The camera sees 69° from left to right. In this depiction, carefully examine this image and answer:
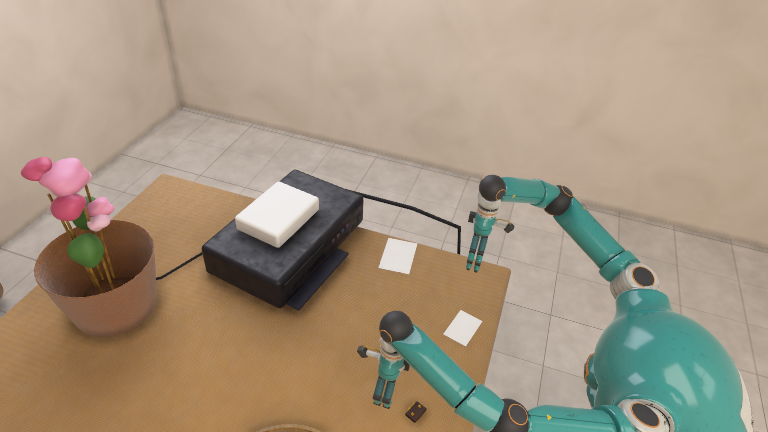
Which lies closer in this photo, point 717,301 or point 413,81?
point 717,301

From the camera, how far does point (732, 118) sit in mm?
2935

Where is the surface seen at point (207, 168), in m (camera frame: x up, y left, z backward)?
(0.306, 1.137, -3.612)

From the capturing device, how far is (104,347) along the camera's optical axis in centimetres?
164.8

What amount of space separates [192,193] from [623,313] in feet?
5.250

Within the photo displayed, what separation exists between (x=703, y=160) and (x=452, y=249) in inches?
58.27

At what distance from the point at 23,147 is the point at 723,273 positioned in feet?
12.701

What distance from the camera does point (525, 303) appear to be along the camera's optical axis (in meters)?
2.890

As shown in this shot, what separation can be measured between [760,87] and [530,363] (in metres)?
1.800

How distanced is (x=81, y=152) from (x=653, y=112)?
10.822 feet

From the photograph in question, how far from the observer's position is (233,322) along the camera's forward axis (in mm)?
1742

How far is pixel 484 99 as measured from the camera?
10.937 ft

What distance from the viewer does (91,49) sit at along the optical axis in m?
3.231

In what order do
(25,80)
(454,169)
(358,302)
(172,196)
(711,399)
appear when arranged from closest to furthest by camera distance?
1. (711,399)
2. (358,302)
3. (172,196)
4. (25,80)
5. (454,169)

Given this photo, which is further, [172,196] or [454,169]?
[454,169]

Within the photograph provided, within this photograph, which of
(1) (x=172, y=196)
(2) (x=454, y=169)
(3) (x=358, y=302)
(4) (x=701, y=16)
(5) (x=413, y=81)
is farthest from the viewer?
(2) (x=454, y=169)

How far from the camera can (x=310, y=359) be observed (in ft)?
5.431

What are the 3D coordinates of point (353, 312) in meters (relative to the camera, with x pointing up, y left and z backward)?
(-0.309, 0.098, -1.798)

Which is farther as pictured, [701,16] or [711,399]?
[701,16]

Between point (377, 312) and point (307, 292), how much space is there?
235mm

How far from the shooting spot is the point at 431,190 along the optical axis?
3.565 metres

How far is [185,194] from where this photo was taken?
7.208 ft

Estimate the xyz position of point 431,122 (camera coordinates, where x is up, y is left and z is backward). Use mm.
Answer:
(592, -301, -3550)
